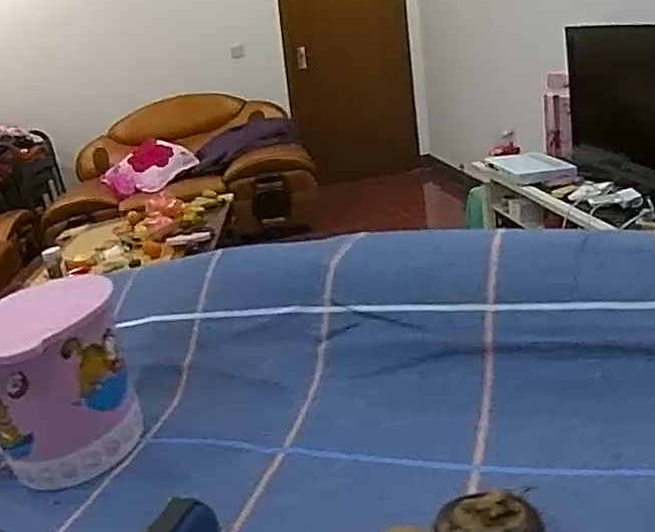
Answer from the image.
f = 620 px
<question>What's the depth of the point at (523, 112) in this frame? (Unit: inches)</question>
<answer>107.8</answer>
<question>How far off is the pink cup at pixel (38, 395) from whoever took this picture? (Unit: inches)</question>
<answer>10.6</answer>
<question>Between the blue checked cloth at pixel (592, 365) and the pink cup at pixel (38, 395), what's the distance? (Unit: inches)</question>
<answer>10.4</answer>
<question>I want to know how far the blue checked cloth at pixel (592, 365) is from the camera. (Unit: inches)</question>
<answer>10.5</answer>
